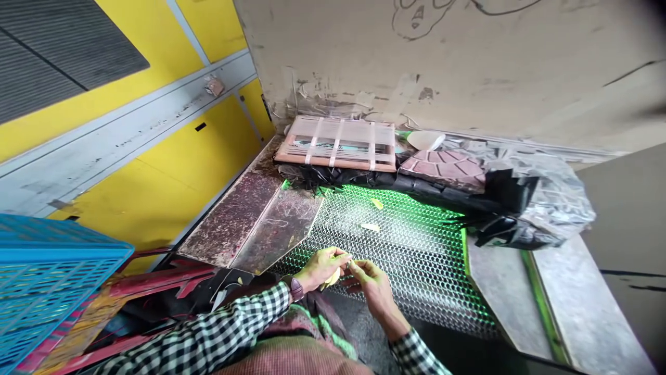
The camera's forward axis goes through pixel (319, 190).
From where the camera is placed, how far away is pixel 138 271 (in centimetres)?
97.9

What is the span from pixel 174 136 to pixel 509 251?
146.2 cm

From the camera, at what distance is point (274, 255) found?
43.6 cm

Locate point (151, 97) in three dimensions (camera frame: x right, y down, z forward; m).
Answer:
(-0.694, -0.509, 0.675)

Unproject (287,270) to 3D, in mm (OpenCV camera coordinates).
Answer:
(-85, 285, 443)

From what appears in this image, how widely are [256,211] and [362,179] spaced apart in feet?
1.07

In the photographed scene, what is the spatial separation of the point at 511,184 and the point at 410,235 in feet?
0.92

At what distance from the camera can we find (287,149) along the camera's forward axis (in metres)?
0.43

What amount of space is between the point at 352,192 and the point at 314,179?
0.607ft

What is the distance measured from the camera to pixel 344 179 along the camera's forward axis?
414 mm

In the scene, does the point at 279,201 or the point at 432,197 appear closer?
the point at 432,197

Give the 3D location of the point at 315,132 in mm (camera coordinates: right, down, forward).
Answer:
(-9, -217, 461)

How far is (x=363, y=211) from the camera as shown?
539 millimetres

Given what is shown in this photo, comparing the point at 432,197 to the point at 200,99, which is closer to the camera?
the point at 432,197

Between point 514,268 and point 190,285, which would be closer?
point 514,268

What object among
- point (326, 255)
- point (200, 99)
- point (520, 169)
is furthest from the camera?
point (200, 99)

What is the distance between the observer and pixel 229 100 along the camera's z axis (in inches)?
41.33

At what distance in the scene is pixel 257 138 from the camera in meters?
1.41

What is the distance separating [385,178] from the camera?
1.313 feet

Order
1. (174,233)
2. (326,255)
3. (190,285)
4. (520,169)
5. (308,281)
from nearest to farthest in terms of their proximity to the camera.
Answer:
(308,281) → (326,255) → (520,169) → (190,285) → (174,233)

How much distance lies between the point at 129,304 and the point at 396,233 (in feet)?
5.22

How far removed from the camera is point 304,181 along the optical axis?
46.6 centimetres

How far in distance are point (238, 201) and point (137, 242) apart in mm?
878
